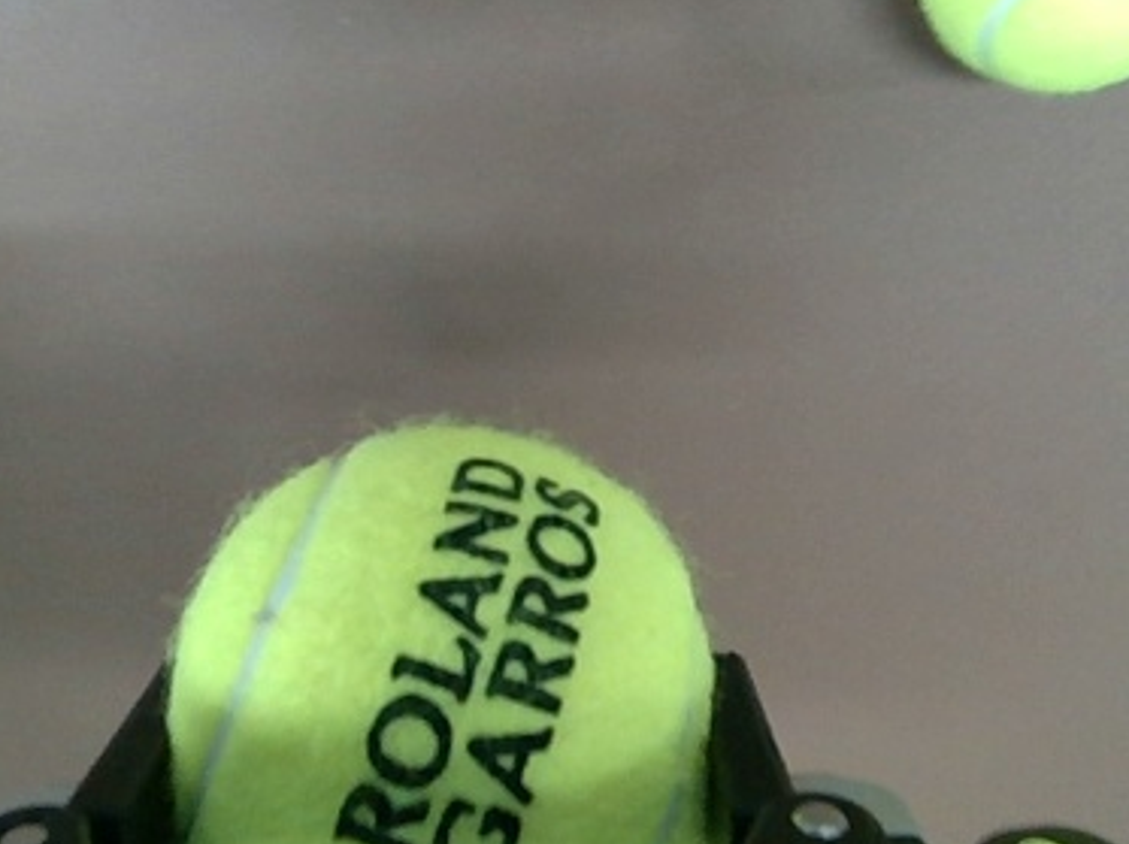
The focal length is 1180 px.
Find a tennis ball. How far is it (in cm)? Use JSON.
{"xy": [440, 667], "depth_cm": 11.3}
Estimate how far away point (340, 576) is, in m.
0.119
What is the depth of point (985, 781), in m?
0.399
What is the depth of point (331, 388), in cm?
40.6
